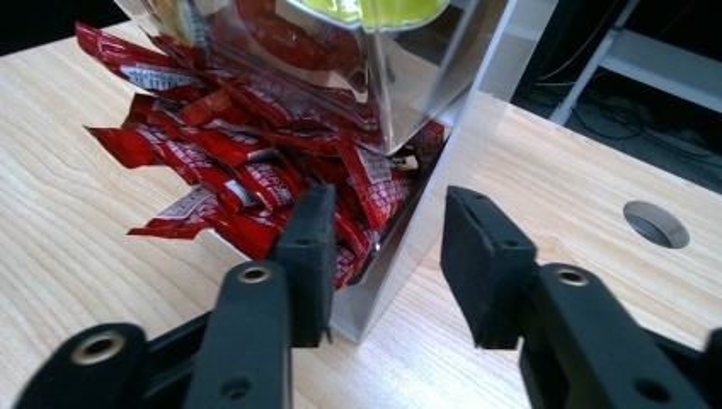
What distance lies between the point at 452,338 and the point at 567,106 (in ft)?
5.659

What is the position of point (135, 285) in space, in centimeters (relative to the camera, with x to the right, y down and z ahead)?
(-12.7, 4.6, 20.7)

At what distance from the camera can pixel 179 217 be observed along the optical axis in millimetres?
130

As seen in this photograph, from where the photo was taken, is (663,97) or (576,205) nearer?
(576,205)

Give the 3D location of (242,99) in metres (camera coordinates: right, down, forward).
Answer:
(-0.037, -0.033, 0.116)

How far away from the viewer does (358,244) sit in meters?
0.134

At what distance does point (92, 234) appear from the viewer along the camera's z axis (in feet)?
0.741

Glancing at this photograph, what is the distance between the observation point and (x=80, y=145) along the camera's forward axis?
27.4cm

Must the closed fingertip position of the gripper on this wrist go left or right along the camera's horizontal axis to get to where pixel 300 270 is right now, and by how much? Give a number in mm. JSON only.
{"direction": "left", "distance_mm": 21}

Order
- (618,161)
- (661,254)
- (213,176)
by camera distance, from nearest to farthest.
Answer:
(213,176) < (661,254) < (618,161)

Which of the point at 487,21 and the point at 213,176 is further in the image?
the point at 213,176

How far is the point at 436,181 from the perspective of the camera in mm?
142

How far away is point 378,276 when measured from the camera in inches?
6.84

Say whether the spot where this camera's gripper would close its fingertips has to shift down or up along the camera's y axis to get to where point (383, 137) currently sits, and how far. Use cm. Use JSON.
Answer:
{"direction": "up", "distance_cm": 2.4}

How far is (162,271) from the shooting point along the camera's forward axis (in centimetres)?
21.5

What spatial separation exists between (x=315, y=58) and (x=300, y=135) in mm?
35

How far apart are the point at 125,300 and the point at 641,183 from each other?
1.345 ft

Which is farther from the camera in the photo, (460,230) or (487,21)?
(487,21)

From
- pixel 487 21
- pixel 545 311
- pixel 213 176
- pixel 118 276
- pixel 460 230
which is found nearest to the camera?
pixel 545 311

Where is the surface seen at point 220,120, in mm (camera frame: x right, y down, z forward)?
(-49, -30, 130)

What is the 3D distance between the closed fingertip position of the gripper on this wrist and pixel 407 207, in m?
0.036

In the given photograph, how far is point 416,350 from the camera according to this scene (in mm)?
203

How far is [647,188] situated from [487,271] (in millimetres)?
342

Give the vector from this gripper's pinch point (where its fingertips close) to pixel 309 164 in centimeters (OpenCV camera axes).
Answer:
(-2.8, -2.1, 2.6)

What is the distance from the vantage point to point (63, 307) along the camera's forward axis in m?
0.195

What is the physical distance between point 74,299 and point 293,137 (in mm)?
168

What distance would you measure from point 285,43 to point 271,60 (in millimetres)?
12
